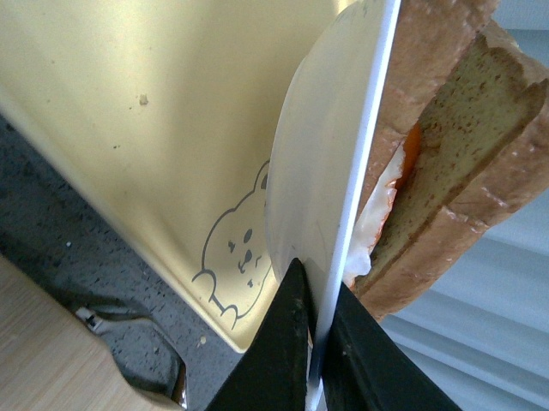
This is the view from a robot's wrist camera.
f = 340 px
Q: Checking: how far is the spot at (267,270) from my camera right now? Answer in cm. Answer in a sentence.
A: The estimated depth of the spot at (267,270) from the camera is 24.3cm.
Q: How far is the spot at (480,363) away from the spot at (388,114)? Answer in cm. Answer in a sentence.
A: The segment joining the spot at (480,363) and the spot at (388,114) has a length of 72.3cm.
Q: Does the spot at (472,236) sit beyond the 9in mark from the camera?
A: no
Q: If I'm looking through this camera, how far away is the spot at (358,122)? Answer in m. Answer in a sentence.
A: In this image, the depth of the spot at (358,122) is roughly 0.068m.
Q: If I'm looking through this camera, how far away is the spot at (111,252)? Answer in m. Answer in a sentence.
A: The range from the camera to the spot at (111,252) is 0.121m.
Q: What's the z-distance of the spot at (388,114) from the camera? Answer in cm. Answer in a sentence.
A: The range from the camera to the spot at (388,114) is 9.3cm.
